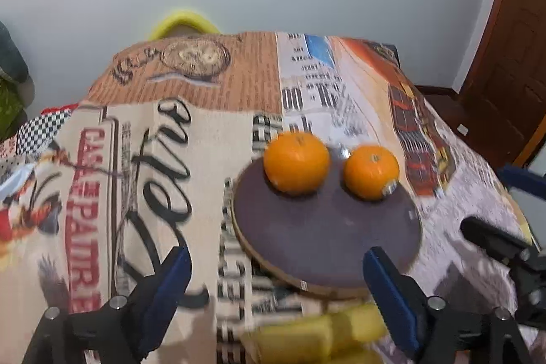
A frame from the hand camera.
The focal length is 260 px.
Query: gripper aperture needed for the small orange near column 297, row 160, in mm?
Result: roughly 67 millimeters
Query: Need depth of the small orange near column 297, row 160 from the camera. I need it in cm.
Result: I'd estimate 24.2 centimeters.
